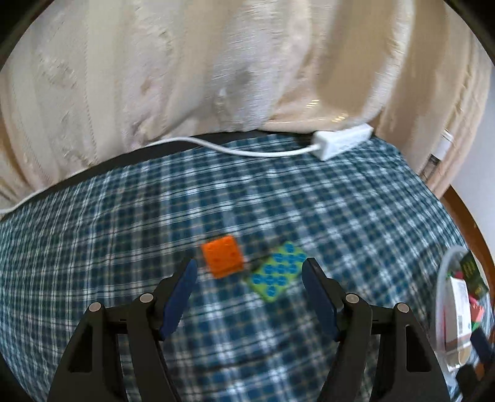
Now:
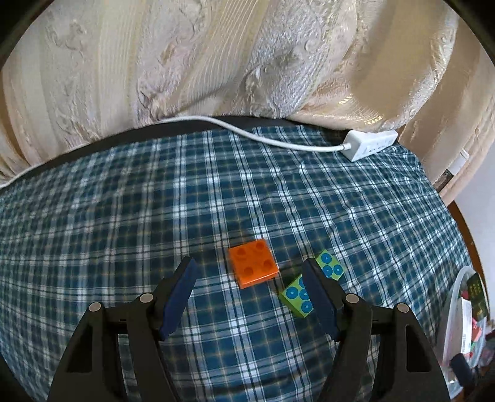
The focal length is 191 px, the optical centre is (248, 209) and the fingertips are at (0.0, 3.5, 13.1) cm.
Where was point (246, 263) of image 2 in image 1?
[215, 256]
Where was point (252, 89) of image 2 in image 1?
[221, 108]
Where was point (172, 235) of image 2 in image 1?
[159, 239]
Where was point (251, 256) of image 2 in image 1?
[220, 250]
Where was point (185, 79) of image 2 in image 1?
[164, 106]
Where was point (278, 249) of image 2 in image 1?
[247, 244]
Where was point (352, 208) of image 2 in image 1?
[320, 203]
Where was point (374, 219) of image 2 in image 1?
[345, 210]
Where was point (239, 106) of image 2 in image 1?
[214, 124]
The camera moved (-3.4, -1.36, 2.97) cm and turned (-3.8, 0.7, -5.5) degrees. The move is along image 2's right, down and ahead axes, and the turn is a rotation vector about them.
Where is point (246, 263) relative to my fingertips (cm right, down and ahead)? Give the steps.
In image 1: (215, 256)
Lens distortion: small
Without the rotation = (215, 256) rotated by (3.8, -0.7, 5.5) degrees = (209, 239)
Disparity in x = 209 − 246 = -37 px
Pixels from centre = 209 − 248 = -39 px
Depth = (focal length × move right − pixels from centre × move ahead) / disparity = (191 × (-3.4) − (-39) × 2.97) / (-37) = (-649.4 − (-115.83)) / (-37) = -533.57 / (-37) = 14.4 cm
Right of the camera = (x − centre x) × depth / focal length = (246 − 248) × 14.4 / 191 = -0.2 cm
Down from the camera = (y − centre y) × depth / focal length = (263 − 209) × 14.4 / 191 = 4.1 cm
From the fingertips = (right, down, depth) − fingertips = (-0.2, 4.1, 14.4) − (0.0, 3.5, 13.1) = (-0.2, 0.6, 1.3) cm
Between the fingers? maybe
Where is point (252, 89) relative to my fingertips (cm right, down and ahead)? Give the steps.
In image 1: (221, 108)
Lens distortion: too large to triangulate
Estimated depth ≈ 22.4 cm
Right of the camera ≈ 0.6 cm
Down from the camera ≈ -16.5 cm
From the fingertips = (right, down, depth) − fingertips = (0.6, -16.5, 22.4) − (0.0, 3.5, 13.1) = (0.6, -20.0, 9.3) cm
Between the fingers? no
